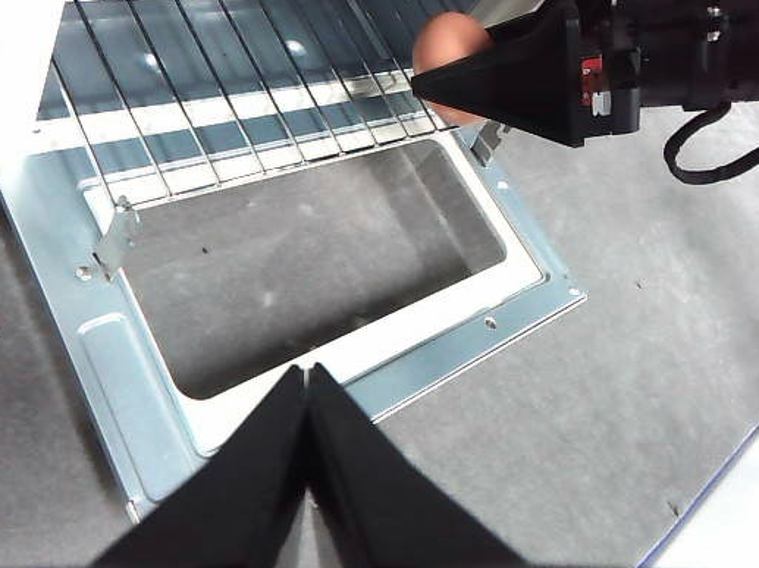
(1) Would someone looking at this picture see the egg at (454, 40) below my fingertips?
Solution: no
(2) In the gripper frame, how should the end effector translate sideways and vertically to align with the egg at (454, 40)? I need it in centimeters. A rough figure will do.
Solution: 7 centimeters right / 4 centimeters up
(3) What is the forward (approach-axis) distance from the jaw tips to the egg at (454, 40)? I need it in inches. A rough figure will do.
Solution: 9 inches
